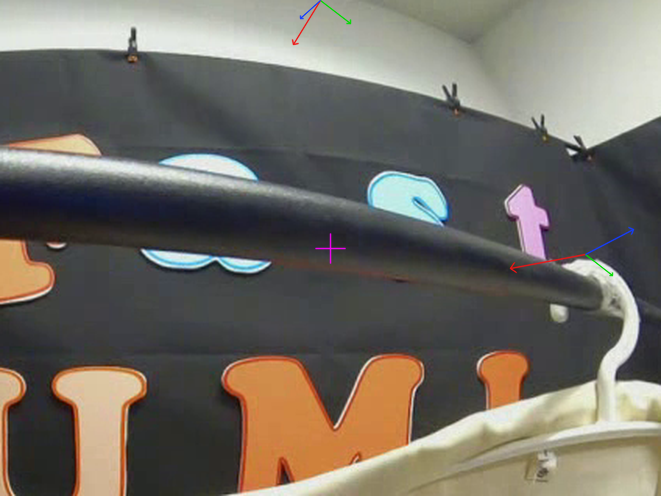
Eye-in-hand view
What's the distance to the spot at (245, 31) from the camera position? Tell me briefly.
Approximately 105.4 cm.
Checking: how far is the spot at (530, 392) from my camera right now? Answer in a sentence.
The depth is 92.8 cm.
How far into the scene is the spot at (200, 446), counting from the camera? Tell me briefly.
62.1 cm or so.
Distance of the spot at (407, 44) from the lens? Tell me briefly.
Somewhere near 128.5 cm.
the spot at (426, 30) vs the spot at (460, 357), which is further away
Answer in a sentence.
The spot at (426, 30) is the more distant one.
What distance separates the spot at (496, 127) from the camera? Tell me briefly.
125.6 cm from the camera.
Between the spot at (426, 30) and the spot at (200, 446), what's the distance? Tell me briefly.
Roughly 138.8 cm in a straight line.
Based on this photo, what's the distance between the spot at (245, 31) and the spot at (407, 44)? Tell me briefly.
Around 47.6 cm.
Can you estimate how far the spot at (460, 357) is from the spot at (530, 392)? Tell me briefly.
Approximately 21.1 cm.
